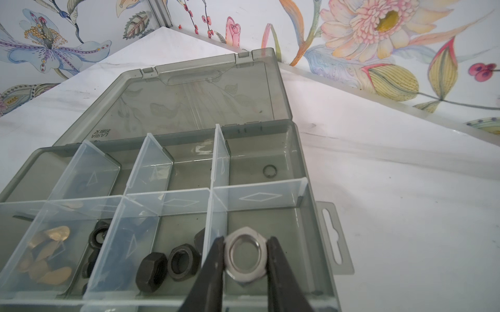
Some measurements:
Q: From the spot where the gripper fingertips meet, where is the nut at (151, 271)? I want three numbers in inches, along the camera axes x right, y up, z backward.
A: [-2.7, -1.6, -1.6]
